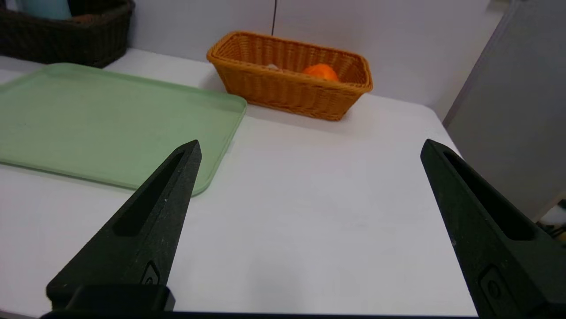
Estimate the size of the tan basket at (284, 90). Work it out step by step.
True size ≈ 26.5 cm
Opposite edges: (208, 60), (367, 91)
Size in the image = √((367 − 208)² + (91 − 60)²) = 162 px
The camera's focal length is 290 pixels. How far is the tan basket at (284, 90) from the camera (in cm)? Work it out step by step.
Distance from the camera = focal length × true size / size in the image = 290 × 26.5 / 162 = 47.4 cm
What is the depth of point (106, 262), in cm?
6.4
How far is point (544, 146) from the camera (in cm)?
78.0
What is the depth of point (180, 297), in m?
0.26
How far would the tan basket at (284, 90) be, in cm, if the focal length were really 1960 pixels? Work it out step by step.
Distance from the camera = focal length × true size / size in the image = 1960 × 26.5 / 162 = 320.6 cm
